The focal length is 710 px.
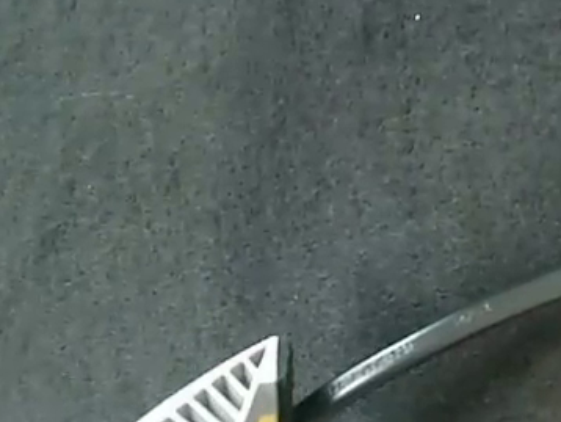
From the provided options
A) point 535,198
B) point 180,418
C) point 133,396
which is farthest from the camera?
point 133,396

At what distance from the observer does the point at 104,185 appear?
0.15 m

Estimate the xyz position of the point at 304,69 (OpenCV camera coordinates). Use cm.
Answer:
(0.5, -2.7, 14.0)

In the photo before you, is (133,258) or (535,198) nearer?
(535,198)

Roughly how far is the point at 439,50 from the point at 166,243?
65mm

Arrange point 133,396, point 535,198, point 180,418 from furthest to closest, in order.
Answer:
point 133,396 → point 535,198 → point 180,418

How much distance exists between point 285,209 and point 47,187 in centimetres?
5.4

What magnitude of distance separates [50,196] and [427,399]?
0.09 meters

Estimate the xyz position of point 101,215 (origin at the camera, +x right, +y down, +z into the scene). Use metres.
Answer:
(-0.037, 0.001, 0.151)

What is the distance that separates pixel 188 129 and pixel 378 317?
54 mm

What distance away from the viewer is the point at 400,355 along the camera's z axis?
0.399 ft

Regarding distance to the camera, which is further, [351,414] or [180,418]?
[351,414]

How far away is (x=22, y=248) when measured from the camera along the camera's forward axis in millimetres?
157

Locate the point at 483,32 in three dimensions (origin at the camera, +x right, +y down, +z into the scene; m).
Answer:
(0.037, -0.032, 0.130)

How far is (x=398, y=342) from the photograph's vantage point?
12.4 centimetres

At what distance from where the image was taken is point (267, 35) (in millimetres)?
143

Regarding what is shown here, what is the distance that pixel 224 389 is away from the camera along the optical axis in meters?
0.11

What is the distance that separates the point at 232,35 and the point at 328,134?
29 millimetres

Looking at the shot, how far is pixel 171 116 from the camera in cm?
14.8

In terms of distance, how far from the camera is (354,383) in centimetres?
12.3

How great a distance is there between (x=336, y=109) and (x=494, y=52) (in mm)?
31

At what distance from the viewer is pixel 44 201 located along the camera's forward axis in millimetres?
156

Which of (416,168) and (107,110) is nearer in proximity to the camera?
(416,168)
